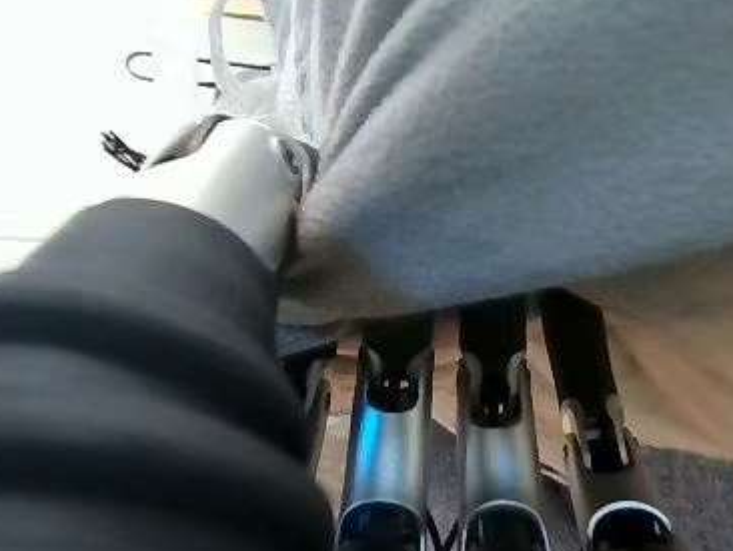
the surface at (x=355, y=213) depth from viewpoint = 9 centimetres
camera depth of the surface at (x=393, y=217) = 9 centimetres
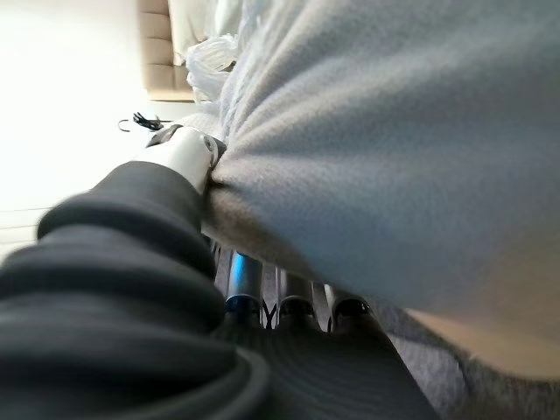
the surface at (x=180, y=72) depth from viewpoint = 198 centimetres
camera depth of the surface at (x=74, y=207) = 6 centimetres
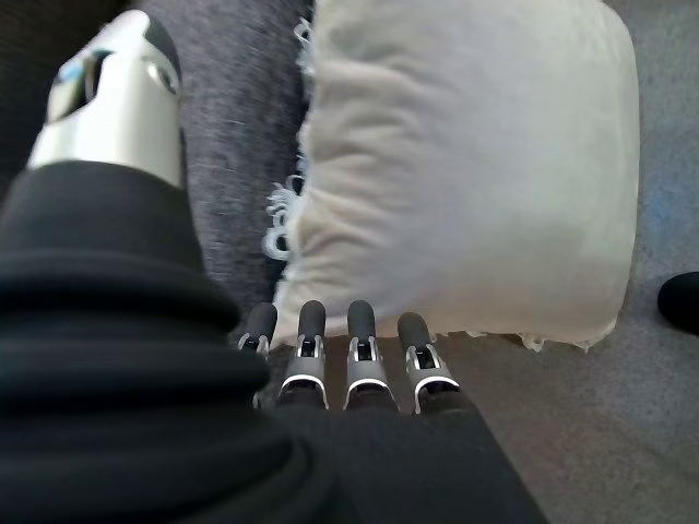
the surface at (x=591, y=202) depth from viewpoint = 29 centimetres
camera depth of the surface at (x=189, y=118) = 31 centimetres
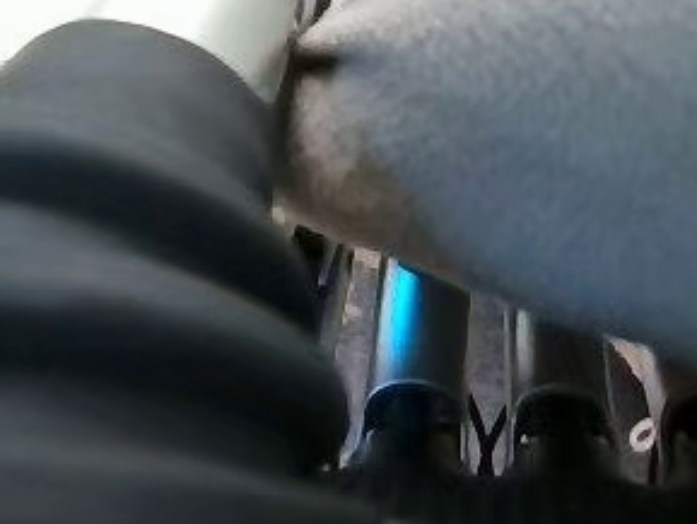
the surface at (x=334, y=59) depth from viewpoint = 9 centimetres
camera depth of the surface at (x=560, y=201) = 7 centimetres
